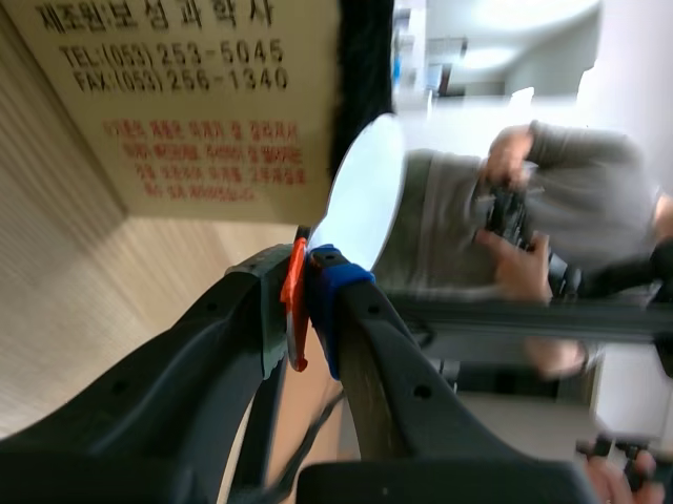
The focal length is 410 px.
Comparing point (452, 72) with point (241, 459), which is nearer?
point (241, 459)

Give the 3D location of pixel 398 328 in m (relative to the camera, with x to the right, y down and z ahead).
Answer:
(0.010, 0.015, 0.079)

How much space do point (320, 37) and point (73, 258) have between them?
0.401ft

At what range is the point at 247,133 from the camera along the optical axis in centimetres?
13.5

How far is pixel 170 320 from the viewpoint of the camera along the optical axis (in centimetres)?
22.0

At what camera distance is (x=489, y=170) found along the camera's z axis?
0.998 metres

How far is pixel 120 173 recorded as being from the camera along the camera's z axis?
6.21 inches

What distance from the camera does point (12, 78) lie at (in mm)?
127

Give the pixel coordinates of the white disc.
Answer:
(363, 193)

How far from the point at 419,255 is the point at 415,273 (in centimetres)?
4.8

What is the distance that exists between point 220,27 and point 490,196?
3.204 ft

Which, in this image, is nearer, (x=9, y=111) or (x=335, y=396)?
(x=9, y=111)

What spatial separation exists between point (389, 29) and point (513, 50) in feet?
8.685

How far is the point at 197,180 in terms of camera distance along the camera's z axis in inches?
6.05

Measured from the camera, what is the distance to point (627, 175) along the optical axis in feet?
3.032

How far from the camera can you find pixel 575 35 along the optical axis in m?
2.135

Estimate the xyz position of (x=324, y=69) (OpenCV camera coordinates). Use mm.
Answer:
(-5, -51, 115)

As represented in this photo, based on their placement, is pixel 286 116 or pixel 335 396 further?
pixel 335 396
